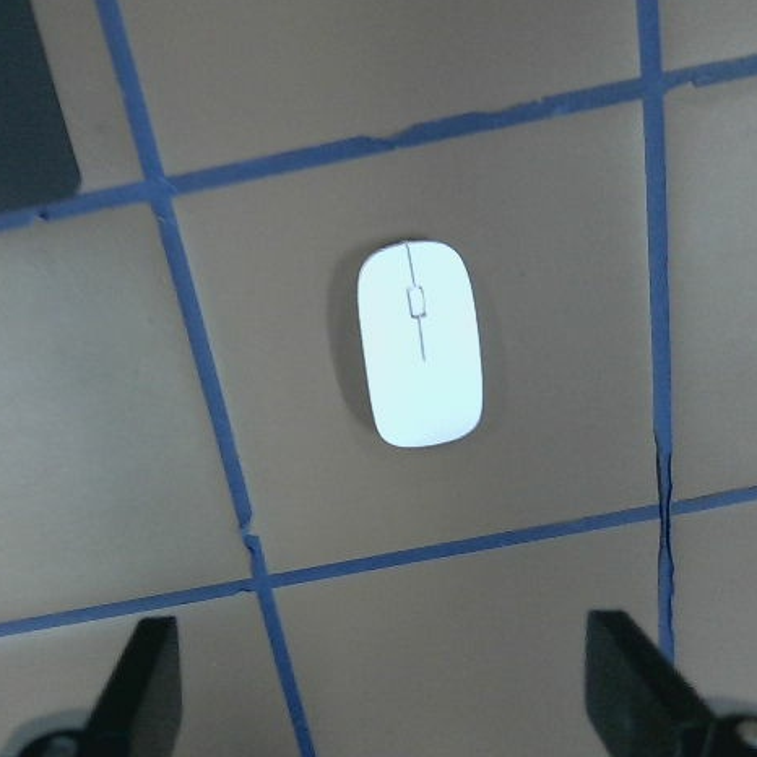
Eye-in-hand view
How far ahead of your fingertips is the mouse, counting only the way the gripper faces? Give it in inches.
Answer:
8.8
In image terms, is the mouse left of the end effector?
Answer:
No.
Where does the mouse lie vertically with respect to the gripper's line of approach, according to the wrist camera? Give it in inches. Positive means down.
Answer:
-2.6
